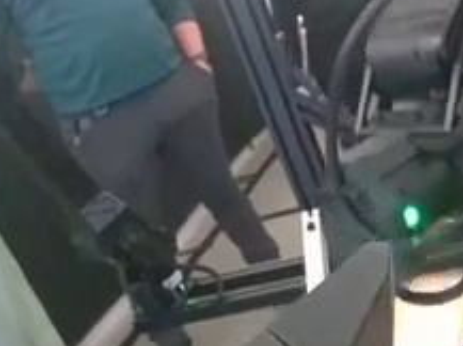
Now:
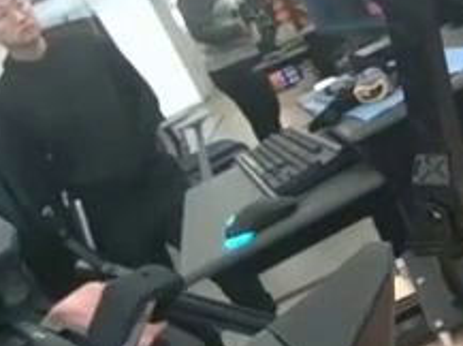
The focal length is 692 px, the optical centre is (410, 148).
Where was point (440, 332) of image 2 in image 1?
out of view
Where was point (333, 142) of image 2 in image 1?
out of view
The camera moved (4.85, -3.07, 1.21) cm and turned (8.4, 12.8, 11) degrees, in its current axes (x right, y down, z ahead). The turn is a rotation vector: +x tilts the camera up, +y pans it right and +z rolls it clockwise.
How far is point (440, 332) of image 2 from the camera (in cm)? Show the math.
In image 1: out of view, so can't triangulate
Depth by eye ≈ 71.5 cm
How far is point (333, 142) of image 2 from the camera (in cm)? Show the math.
In image 1: out of view, so can't triangulate
Depth by eye ≈ 124.2 cm
